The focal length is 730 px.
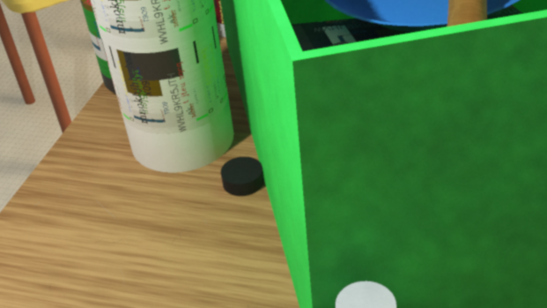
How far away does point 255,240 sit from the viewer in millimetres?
526

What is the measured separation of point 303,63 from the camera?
0.299 metres

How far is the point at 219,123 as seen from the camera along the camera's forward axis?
0.588m

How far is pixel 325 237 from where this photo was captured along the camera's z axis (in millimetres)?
364

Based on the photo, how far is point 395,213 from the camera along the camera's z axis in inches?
14.29

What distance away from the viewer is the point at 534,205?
0.379m

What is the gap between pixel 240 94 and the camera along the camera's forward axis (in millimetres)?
670

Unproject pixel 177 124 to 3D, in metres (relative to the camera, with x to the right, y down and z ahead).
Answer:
(-0.074, -0.022, 0.564)

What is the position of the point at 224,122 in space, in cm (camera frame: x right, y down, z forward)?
(-4.0, -2.6, 59.4)

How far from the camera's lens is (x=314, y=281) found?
0.384 m

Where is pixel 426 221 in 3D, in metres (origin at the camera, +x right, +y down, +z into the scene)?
(0.079, 0.035, 0.371)

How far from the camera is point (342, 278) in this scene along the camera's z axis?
1.267 ft
